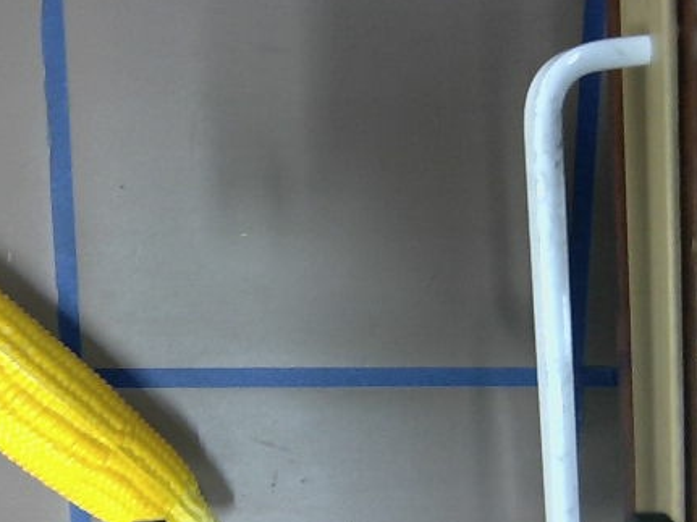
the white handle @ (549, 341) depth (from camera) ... 21 cm.
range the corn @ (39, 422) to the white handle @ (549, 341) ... 21 cm.
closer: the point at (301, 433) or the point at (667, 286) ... The point at (667, 286).
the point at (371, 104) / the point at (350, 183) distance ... 4 cm.
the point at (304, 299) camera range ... 36 cm.
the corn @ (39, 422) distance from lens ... 31 cm.
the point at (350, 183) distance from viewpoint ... 35 cm.
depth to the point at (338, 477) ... 37 cm.
